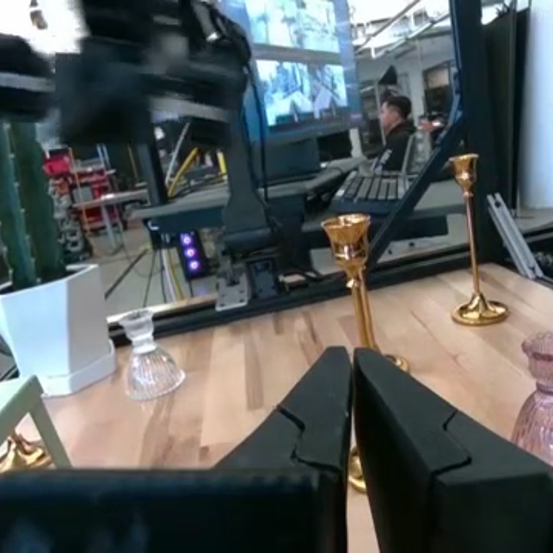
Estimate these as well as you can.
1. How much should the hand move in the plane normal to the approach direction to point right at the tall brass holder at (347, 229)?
0.7in to the right, 1.1in down
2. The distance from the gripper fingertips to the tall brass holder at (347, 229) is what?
roughly 9.6in
